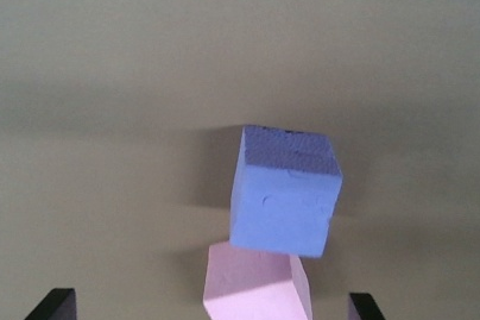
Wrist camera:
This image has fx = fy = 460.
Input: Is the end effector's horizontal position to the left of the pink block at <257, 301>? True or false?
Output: True
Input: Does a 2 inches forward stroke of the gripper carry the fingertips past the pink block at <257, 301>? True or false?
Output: False
